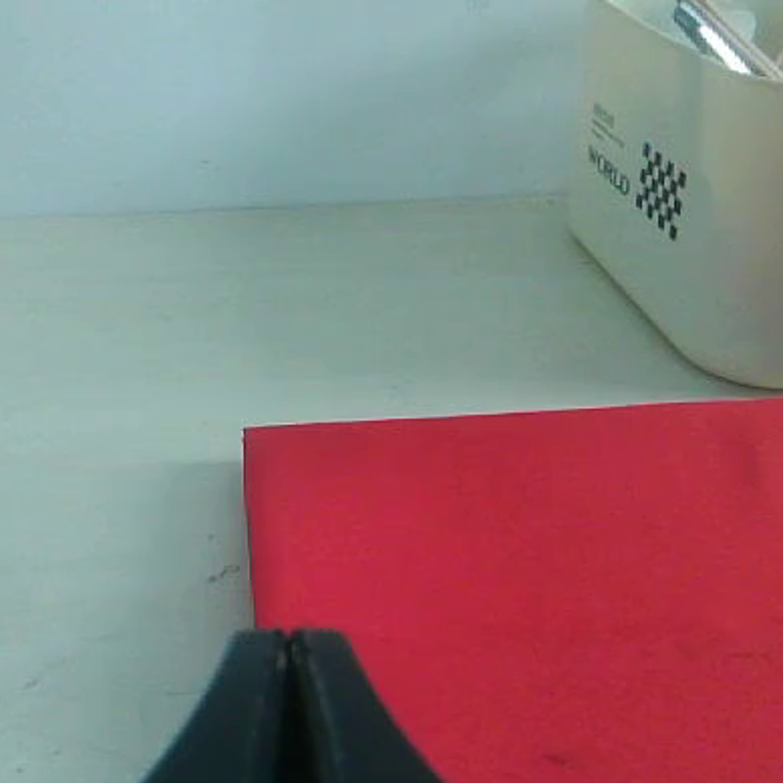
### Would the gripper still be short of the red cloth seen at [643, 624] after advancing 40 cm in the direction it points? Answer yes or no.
No

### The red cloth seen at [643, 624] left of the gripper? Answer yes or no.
No

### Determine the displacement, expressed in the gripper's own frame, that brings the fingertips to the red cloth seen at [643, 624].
Right by 12.1 cm; down by 10.8 cm; forward by 19.6 cm

